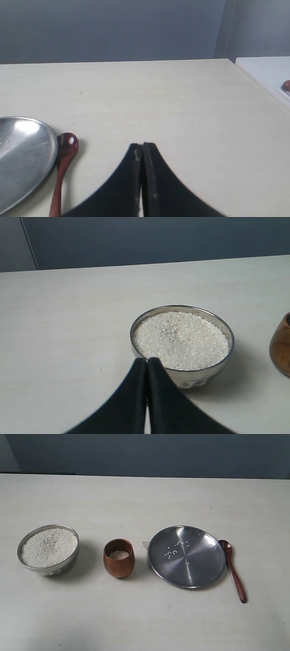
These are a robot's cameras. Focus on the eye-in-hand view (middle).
Q: Report the distance the cup @ (281, 349) lies ahead of the fingertips along the gripper's heading.
(a) 0.158 m
(b) 0.325 m
A: a
Q: From the wrist camera view, is the cup @ (281, 349) on the gripper's left side?
(a) Yes
(b) No
A: b
